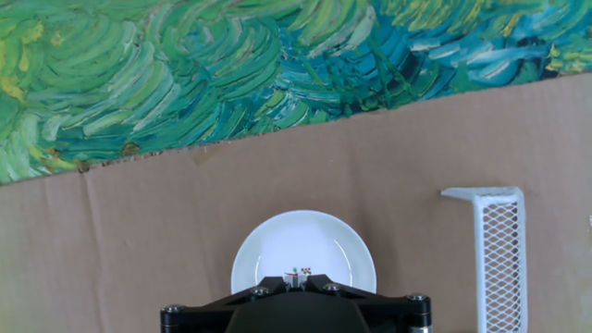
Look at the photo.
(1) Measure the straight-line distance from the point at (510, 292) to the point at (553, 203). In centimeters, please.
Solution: Around 7.4 centimeters
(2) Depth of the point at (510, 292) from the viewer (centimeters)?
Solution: Around 31.0 centimeters
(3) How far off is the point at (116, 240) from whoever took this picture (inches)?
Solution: Around 12.5 inches
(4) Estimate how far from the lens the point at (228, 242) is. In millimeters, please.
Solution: Around 318 millimeters
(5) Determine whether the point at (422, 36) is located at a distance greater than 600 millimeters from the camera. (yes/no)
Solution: No
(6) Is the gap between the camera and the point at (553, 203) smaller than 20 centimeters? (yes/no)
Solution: No
